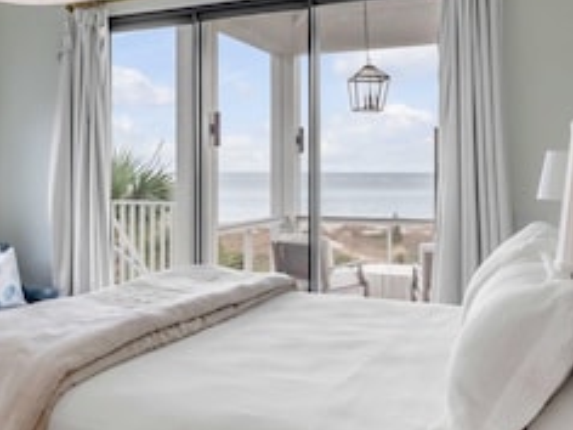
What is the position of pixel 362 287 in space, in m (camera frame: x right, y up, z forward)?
(0.43, -0.44, 4.96)

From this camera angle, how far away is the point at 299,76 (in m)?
4.73

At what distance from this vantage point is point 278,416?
1.70 metres

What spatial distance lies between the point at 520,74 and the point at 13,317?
301 centimetres

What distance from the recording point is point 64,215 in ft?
16.6

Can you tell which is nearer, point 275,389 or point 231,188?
point 275,389

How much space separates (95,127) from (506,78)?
2.49 m

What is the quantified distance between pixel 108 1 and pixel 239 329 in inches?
125

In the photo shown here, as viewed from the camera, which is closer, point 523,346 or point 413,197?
point 523,346

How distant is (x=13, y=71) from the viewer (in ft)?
17.1

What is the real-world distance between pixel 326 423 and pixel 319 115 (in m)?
3.16

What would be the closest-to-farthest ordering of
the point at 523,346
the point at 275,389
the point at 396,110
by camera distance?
the point at 523,346 → the point at 275,389 → the point at 396,110

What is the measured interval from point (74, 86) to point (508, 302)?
3.93 metres

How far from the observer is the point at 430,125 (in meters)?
4.51

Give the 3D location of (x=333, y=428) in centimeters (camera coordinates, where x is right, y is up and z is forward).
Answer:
(8, -43, 165)

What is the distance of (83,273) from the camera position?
16.5 feet

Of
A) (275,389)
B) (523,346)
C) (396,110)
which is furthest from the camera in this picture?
(396,110)

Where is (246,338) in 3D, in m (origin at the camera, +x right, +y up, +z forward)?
(-0.14, -0.38, 2.44)

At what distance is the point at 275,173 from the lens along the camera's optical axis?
4910mm

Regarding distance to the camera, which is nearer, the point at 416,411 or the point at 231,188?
the point at 416,411

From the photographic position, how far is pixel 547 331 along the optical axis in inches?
62.8

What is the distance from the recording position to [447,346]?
2.44 m

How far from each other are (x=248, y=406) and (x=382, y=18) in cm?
336
